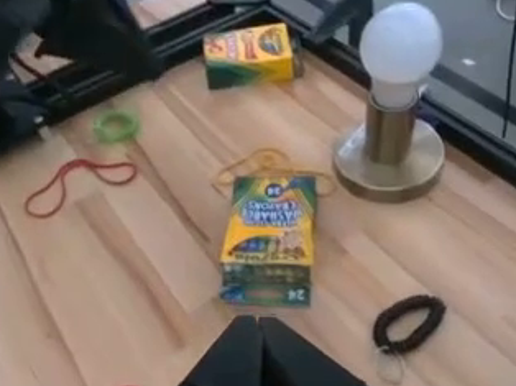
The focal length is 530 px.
How wide is the yellow-and-green crayon box at 248,55 where the fingers would close on it? -> It measures about 9.9 cm.
From this vantage point, how far off is the yellow-and-green crayon box at 248,55? -> Estimated at 58.7 cm.
